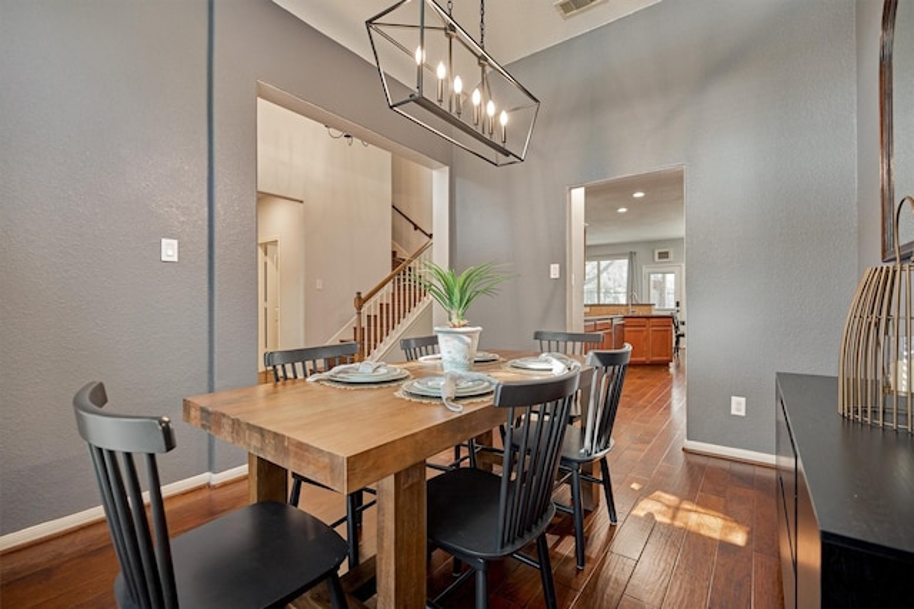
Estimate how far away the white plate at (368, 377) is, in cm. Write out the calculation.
Endpoints: (327, 378), (408, 373)
Actual size ~ 30.4 cm
Size in the image = sqrt((408 - 327)**2 + (378 - 373)**2) = 81 px
Focal length ~ 410 px
Depth = focal length * actual size / size in the image = 410 * 30.4 / 81 = 153.9 cm
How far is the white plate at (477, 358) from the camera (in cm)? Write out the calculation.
Endpoints: (418, 357), (499, 356)
Actual size ~ 40.6 cm
Size in the image = sqrt((499 - 418)**2 + (357 - 356)**2) = 81 px
Depth = focal length * actual size / size in the image = 410 * 40.6 / 81 = 205.5 cm
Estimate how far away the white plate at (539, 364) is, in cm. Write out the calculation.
Endpoints: (509, 362), (571, 367)
Actual size ~ 26.9 cm
Size in the image = sqrt((571 - 509)**2 + (367 - 362)**2) = 62 px
Depth = focal length * actual size / size in the image = 410 * 26.9 / 62 = 177.9 cm
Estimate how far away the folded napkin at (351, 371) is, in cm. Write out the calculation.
Endpoints: (309, 376), (384, 373)
Actual size ~ 29.0 cm
Size in the image = sqrt((384 - 309)**2 + (376 - 373)**2) = 75 px
Depth = focal length * actual size / size in the image = 410 * 29.0 / 75 = 158.5 cm
